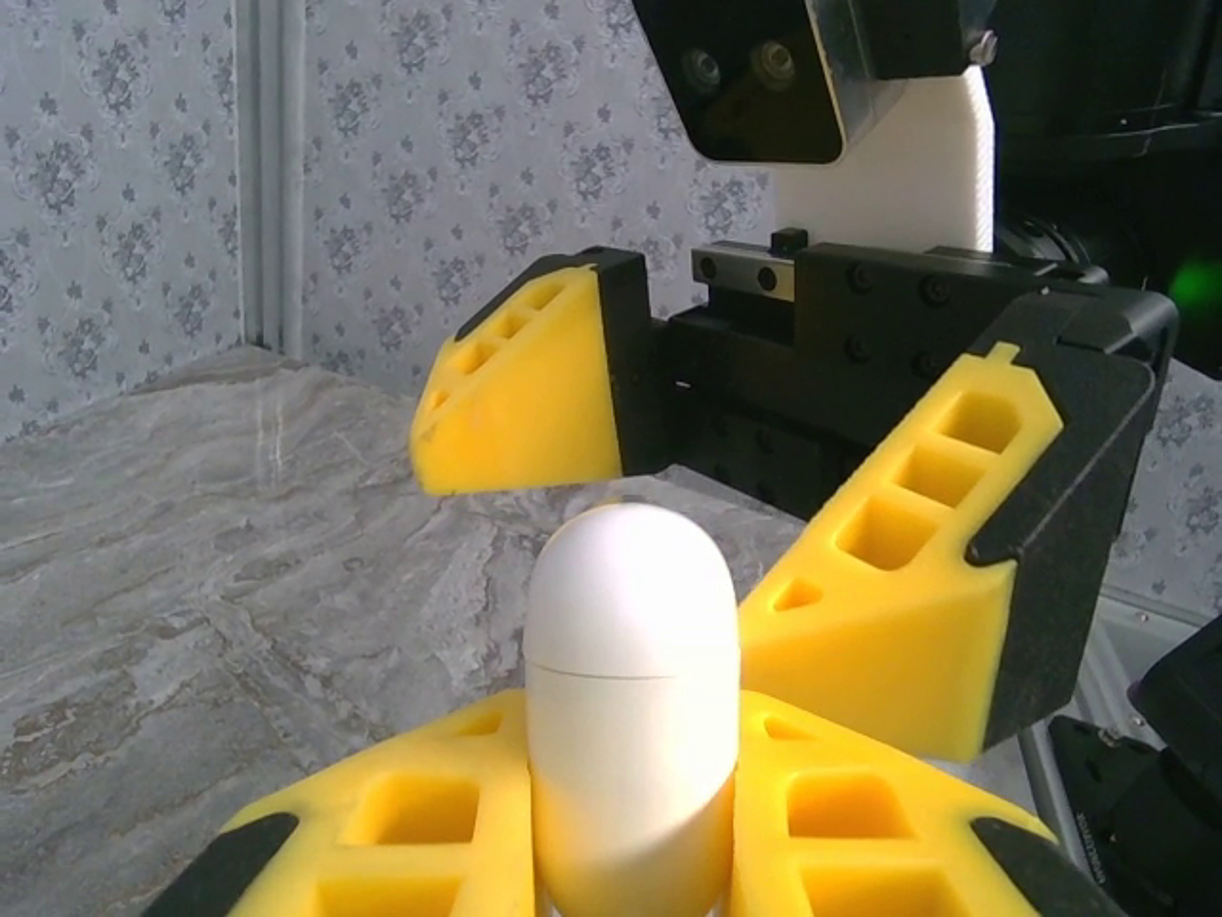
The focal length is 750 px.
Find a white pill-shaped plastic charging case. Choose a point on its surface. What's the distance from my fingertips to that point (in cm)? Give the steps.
Where the fingertips would meet: pixel (630, 741), depth ≈ 9.3 cm
White pill-shaped plastic charging case: pixel (631, 709), depth ≈ 6.4 cm
Ahead = object depth - fingertip depth = 6.4 - 9.3 = -2.9 cm
Right of the fingertips ≈ 0.0 cm
Down from the fingertips ≈ -1.4 cm
Straight-line distance = √(ahead² + right² + down²) = √((-2.9)² + 0.0² + (-1.4)²) = 3.2 cm
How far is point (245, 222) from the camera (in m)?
0.71
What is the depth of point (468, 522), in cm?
55.1
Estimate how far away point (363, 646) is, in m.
0.43
